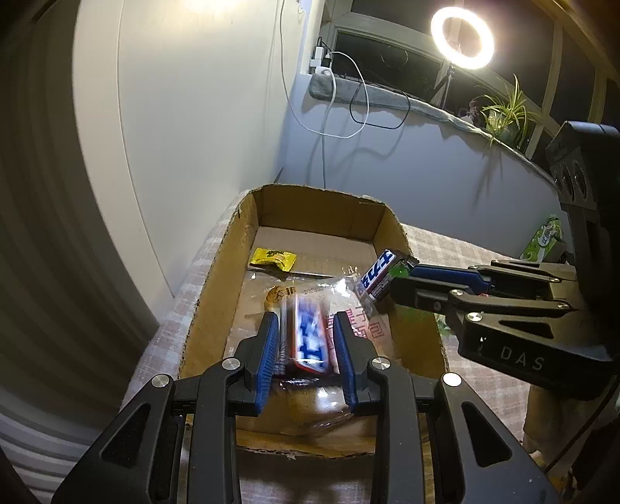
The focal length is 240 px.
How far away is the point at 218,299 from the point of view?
0.17 m

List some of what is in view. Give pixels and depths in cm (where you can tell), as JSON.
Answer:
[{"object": "green packet", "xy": [543, 240]}, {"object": "open cardboard box", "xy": [217, 279], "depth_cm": 17.5}, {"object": "yellow candy", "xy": [273, 260], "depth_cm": 24.4}, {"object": "blue-and-red chocolate bar", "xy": [308, 335]}]

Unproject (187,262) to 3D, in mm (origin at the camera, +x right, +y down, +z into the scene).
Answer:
(-138, 6, 254)

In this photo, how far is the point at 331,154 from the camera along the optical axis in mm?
702

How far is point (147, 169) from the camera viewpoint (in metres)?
0.15

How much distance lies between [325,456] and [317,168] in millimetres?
764

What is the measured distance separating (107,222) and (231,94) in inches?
9.18

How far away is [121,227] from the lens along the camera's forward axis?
12.7 centimetres

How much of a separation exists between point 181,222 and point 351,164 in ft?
2.04

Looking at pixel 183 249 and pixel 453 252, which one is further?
pixel 453 252

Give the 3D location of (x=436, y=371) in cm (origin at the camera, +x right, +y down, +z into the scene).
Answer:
(9.5, 8.3, 13.9)

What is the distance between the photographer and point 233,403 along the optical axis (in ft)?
0.21

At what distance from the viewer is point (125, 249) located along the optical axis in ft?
0.44

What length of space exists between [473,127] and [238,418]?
2.869ft

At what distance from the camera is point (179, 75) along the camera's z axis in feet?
0.45

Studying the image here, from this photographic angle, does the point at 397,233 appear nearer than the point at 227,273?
No

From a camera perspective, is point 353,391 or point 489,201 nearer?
point 353,391

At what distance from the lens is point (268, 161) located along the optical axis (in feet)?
1.76
